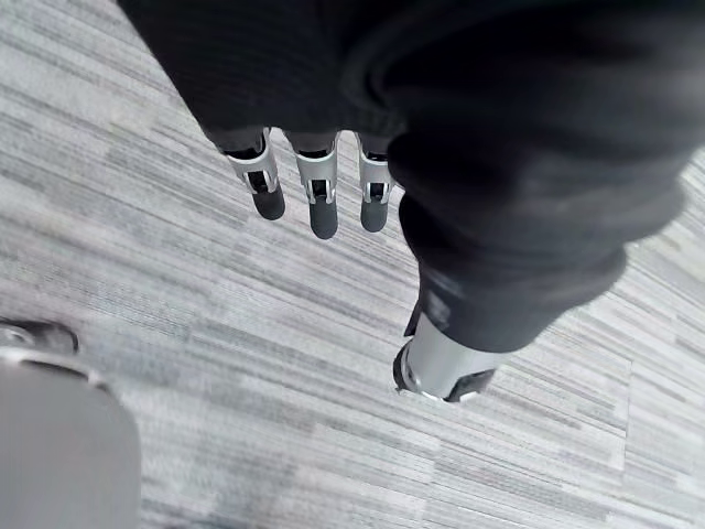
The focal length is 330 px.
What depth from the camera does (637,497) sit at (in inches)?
30.29

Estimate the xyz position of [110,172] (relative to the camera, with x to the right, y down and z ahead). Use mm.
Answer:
(-347, -146, 460)

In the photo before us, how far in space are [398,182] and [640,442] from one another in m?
1.069

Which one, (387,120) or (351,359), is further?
(351,359)

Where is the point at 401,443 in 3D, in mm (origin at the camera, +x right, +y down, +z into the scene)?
(67, 283, 571)

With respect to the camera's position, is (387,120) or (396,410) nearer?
(387,120)

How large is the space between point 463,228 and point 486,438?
69.0cm

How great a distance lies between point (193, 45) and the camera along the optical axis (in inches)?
2.47

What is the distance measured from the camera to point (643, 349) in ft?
2.823

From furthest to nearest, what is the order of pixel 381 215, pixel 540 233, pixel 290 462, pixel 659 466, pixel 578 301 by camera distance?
1. pixel 659 466
2. pixel 290 462
3. pixel 381 215
4. pixel 578 301
5. pixel 540 233

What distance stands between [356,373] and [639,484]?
2.522 feet

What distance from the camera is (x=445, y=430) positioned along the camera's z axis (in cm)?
60.7

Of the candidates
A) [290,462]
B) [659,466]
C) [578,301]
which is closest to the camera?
[578,301]

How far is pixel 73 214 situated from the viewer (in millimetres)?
438

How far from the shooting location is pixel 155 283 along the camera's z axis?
1.530 ft

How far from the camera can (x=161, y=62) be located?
0.222 ft

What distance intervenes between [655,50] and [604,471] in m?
0.977

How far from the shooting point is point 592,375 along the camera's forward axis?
2.528 feet

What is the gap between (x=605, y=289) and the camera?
7.8 cm

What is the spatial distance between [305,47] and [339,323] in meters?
0.511

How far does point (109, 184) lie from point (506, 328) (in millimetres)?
554

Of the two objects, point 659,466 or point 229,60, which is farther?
point 659,466

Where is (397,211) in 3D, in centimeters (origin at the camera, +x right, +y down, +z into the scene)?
(6.6, -12.5, 62.7)
